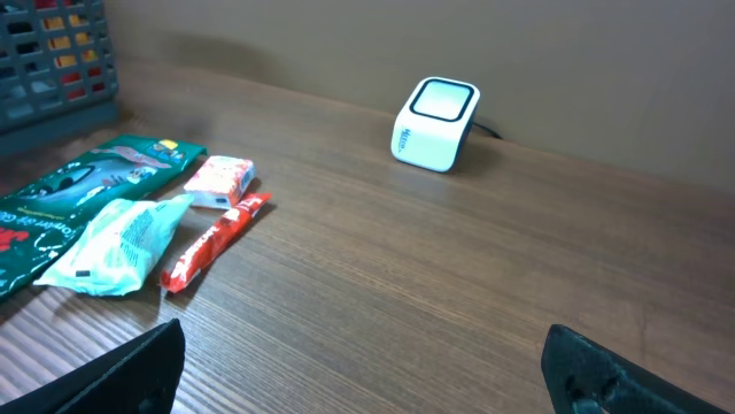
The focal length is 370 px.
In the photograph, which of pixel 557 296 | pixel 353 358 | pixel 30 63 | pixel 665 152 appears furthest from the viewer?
pixel 665 152

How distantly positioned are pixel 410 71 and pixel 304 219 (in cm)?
34.6

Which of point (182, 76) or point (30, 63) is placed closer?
point (30, 63)

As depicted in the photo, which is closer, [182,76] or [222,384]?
[222,384]

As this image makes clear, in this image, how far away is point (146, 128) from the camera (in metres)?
0.561

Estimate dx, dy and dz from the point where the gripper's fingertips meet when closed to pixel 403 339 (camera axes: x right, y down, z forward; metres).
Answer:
(0.031, 0.068, 0.192)

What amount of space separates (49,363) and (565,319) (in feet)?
1.283

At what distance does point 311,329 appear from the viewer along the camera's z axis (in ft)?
0.949

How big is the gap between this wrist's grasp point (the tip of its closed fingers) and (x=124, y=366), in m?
0.052

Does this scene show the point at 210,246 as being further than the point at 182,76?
No

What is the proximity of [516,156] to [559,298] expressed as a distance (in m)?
0.275

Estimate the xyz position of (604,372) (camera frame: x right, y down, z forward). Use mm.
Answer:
(47, 32, 72)

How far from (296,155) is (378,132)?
0.478ft

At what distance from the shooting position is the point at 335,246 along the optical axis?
1.210ft

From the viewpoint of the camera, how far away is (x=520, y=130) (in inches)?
22.95

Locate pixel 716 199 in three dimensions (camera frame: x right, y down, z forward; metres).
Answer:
(0.463, -0.008, 0.485)

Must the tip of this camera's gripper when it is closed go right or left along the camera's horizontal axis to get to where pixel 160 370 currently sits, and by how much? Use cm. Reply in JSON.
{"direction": "left", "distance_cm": 4.6}

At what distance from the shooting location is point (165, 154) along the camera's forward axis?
45.9 centimetres

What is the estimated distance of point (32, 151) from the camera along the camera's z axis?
0.488m

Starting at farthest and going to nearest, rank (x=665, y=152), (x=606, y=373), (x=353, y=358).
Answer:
(x=665, y=152) > (x=353, y=358) > (x=606, y=373)

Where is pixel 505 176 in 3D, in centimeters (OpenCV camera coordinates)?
(19.1, -3.9, 50.2)

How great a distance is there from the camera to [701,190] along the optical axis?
0.502 meters

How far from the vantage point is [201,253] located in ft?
1.079

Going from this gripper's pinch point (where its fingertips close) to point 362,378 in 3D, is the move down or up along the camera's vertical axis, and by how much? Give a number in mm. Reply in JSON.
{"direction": "down", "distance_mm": 86}

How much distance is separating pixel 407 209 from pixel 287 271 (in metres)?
0.158

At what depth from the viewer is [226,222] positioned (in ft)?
1.206

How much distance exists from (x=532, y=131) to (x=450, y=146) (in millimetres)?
188
